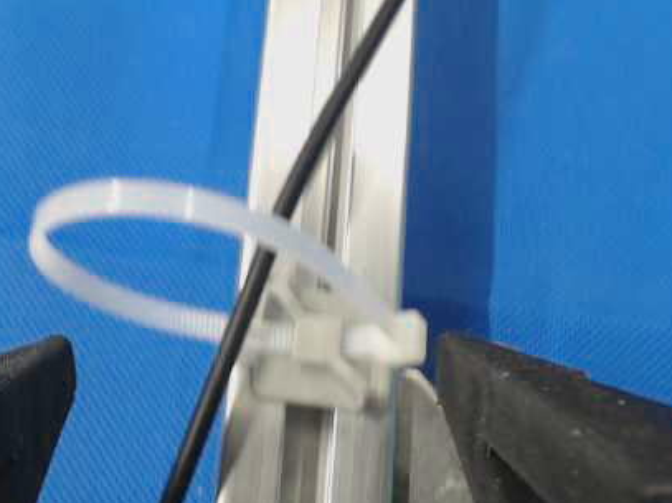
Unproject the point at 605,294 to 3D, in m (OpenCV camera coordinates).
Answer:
(0.055, 0.009, 0.223)

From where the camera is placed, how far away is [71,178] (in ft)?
0.738

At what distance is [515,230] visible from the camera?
0.748ft

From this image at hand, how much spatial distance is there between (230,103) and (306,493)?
0.317ft

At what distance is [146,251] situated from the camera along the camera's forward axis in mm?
219

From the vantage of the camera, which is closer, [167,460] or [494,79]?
[167,460]

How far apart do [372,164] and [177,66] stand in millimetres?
58

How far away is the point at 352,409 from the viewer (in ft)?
0.578

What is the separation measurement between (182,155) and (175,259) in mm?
25

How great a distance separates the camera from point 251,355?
0.178 meters

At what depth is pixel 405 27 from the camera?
0.720ft

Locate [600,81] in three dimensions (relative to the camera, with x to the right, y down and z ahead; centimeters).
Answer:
(5.8, -3.8, 24.5)

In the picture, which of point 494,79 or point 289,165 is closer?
point 289,165

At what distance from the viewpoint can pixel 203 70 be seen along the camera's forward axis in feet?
0.784

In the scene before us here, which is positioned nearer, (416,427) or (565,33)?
(416,427)

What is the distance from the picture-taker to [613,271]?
225 millimetres

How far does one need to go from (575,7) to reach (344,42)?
0.064 meters
